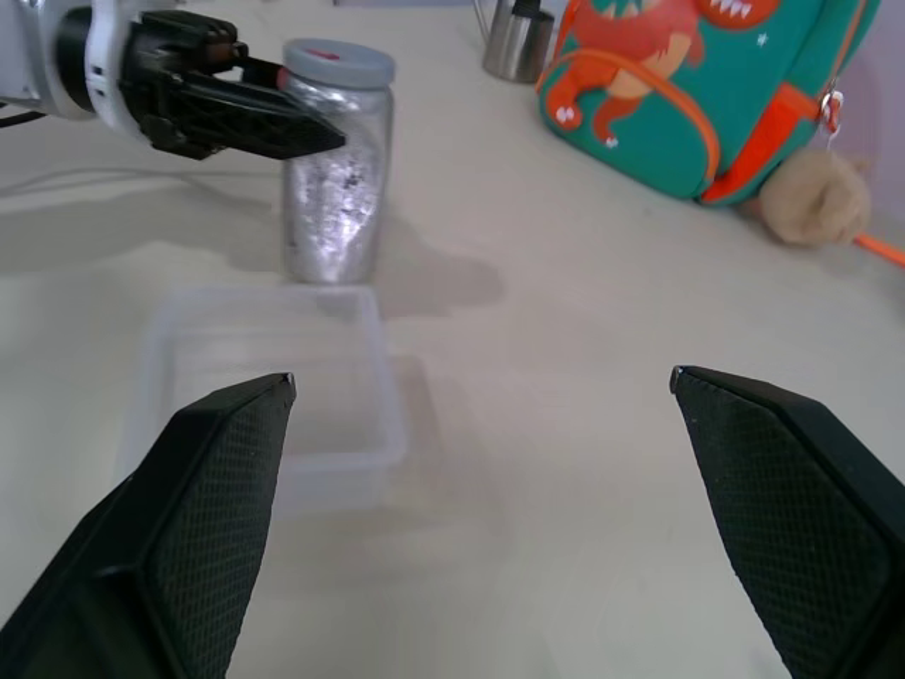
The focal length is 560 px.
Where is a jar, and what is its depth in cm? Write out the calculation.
Location: (337, 183)
Edges: (332, 285), (339, 42)
Size in the image = √((339 − 332)² + (285 − 42)²) = 243 px
True size ≈ 12.9 cm
Distance = focal length × true size ÷ size in the image = 560 × 12.9 ÷ 243 = 29.7 cm
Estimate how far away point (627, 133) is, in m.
0.51
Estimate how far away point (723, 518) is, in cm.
8.6
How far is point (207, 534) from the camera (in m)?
0.07
